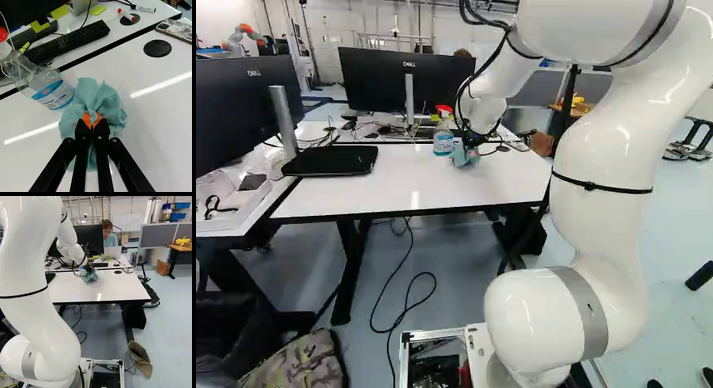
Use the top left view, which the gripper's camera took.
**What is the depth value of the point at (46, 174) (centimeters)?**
8.2 centimeters.

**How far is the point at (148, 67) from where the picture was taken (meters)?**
0.337 meters.

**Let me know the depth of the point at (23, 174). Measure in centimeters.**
25.7 centimeters.

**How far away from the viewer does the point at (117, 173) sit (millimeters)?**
217 millimeters.

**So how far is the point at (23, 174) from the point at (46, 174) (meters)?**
0.291 meters.

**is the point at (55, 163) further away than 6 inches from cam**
No.

